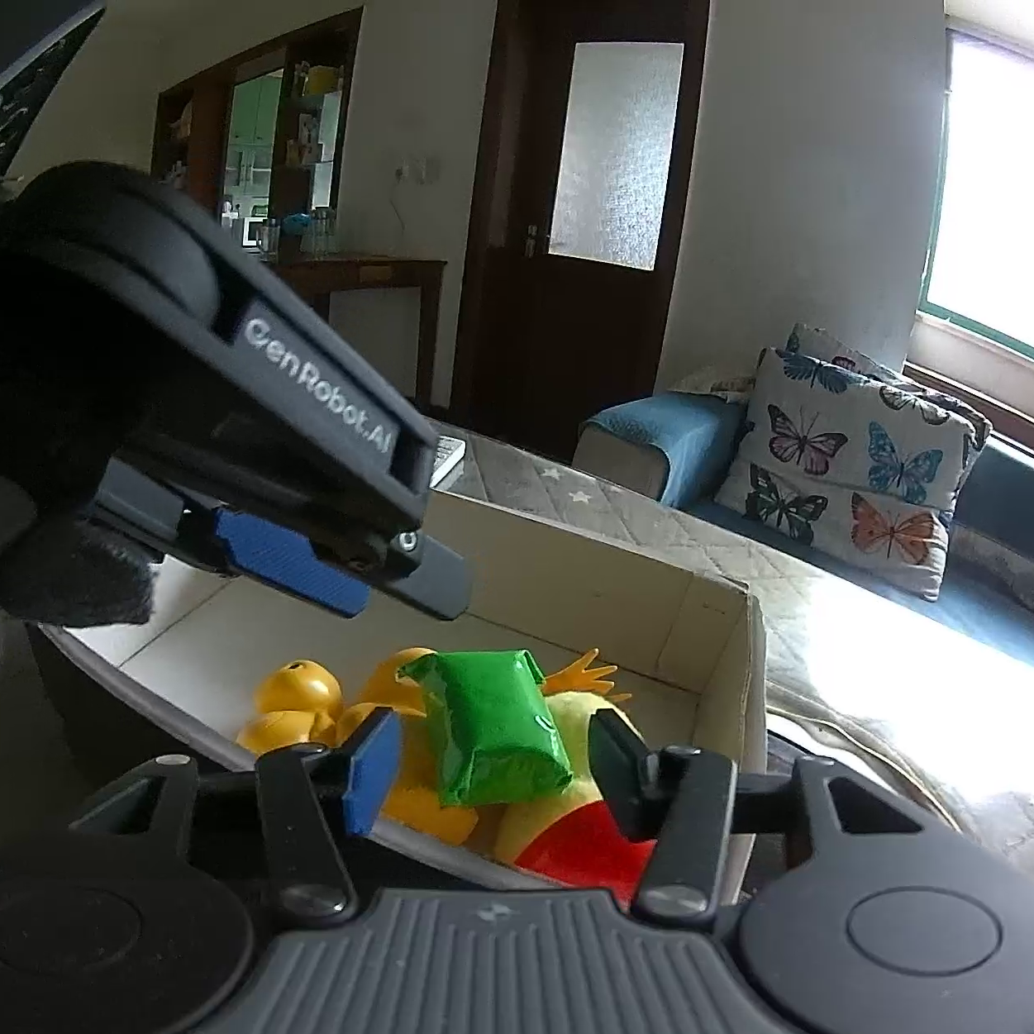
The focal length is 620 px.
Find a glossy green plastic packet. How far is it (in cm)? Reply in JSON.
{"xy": [495, 740], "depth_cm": 17.2}
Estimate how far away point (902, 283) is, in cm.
133.2
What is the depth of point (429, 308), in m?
2.323
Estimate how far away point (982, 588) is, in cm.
122.0
